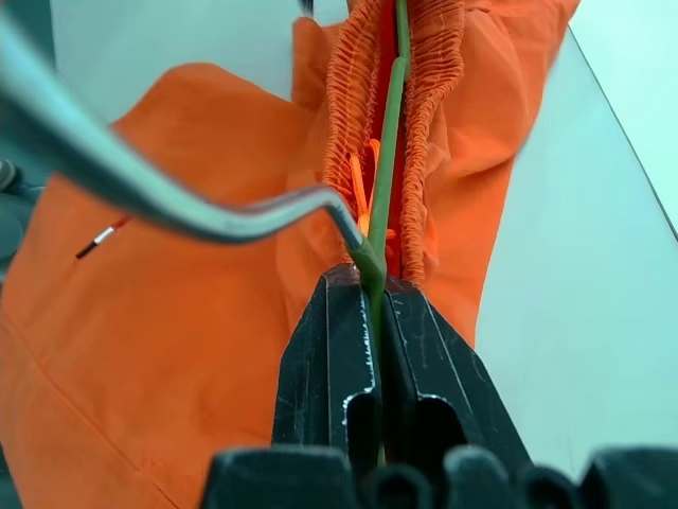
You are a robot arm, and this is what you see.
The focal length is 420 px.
camera to pixel <392, 252> longer than camera to pixel <582, 338>? True or false? -> False
From pixel <582, 338>, how far is pixel <392, 252> (cm)? -> 18.1 centimetres
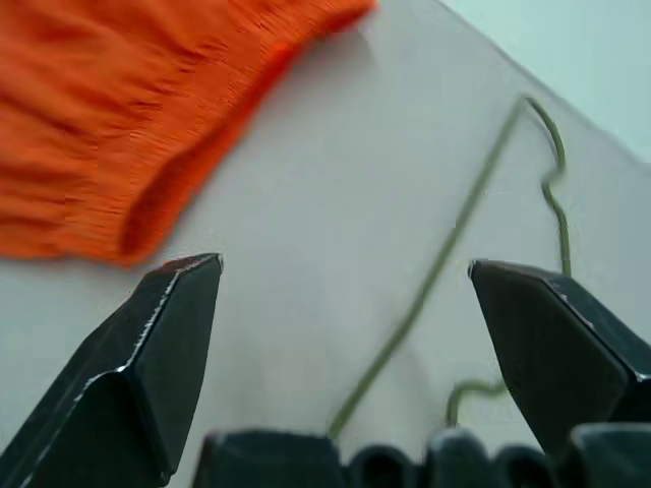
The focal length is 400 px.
camera to pixel <90, 348> longer than camera to pixel <143, 22>? True or false? -> False
From pixel <570, 381>, how far is pixel <530, 324> (cm)? -> 1.3 centimetres
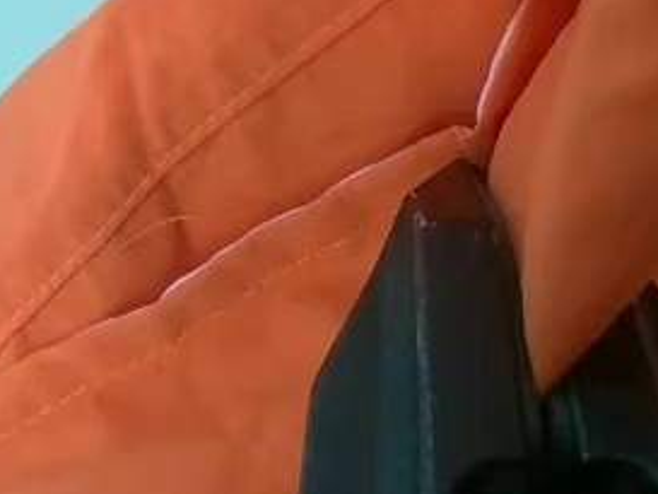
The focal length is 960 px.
camera to pixel <333, 372> longer than camera to pixel <336, 102>? True or false? -> False
From pixel <333, 372>, how far is pixel <618, 331> (cm)? -> 2.1 centimetres
